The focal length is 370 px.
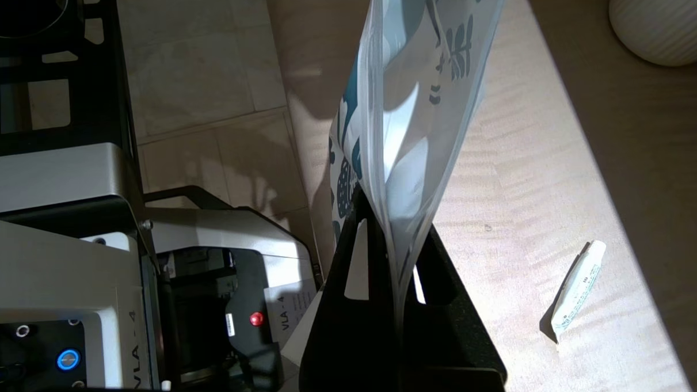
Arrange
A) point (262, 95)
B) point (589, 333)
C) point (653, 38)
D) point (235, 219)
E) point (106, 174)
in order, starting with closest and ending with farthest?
point (589, 333) → point (653, 38) → point (106, 174) → point (235, 219) → point (262, 95)

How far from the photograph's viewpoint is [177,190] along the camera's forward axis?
0.794 metres

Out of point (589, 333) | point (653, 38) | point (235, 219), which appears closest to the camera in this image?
point (589, 333)

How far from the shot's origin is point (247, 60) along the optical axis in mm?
1179

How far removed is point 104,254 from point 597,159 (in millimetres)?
376

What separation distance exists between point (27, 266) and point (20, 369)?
17.9cm

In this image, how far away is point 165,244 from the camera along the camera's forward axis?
28.69 inches

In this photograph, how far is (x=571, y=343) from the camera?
23.3 centimetres

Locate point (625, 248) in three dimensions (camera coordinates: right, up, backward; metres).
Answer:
(0.193, -0.037, -0.253)

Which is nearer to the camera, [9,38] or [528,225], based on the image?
[528,225]

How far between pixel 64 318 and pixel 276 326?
0.501 metres

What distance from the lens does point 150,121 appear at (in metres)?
1.090

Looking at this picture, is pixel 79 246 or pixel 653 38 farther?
pixel 653 38

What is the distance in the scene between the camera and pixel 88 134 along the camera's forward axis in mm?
343

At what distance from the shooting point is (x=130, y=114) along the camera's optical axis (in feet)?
1.278

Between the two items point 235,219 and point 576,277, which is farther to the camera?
point 235,219

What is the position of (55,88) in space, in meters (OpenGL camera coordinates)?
(-0.287, 0.105, -0.362)

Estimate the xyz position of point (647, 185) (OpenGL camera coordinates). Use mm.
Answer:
(221, 8, -268)

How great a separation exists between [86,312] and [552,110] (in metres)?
0.368

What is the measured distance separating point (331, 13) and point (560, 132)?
19.7cm

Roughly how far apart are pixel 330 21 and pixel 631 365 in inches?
12.52

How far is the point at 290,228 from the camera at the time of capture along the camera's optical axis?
3.374ft

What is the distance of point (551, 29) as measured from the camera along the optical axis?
0.301m
